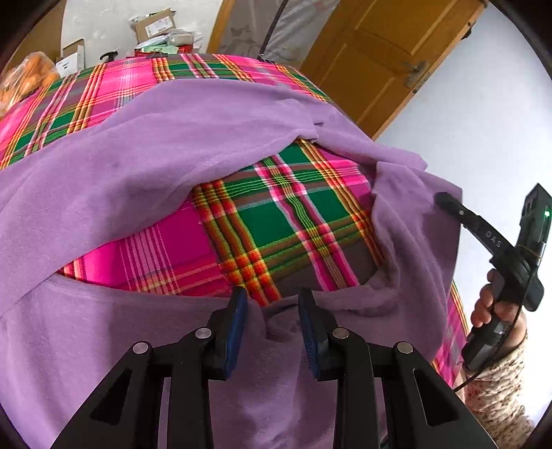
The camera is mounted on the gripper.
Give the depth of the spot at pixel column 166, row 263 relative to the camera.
13.0 cm
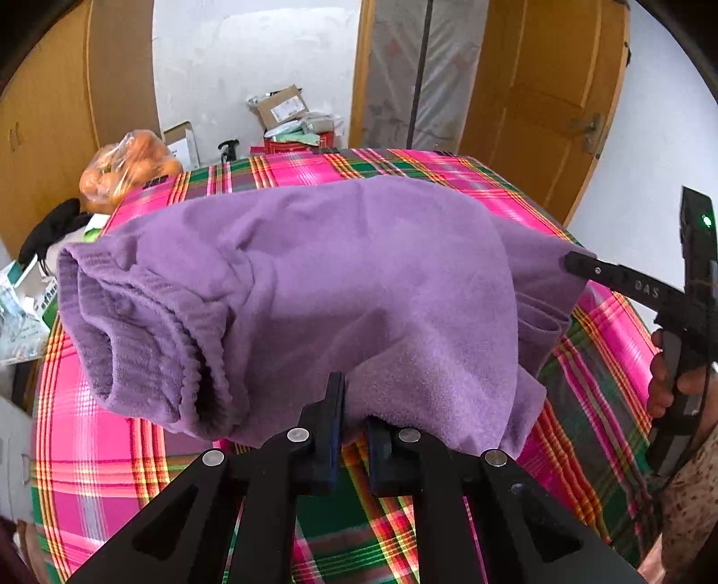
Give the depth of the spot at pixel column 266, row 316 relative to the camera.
17.3 cm
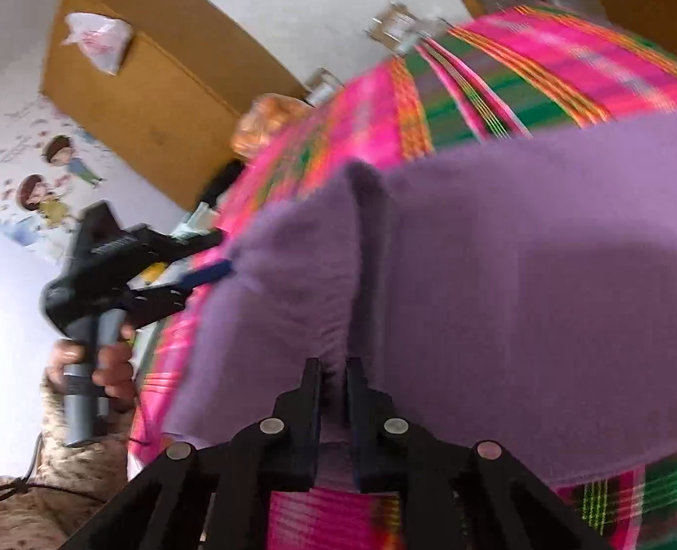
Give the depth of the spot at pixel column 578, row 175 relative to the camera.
11.2 cm
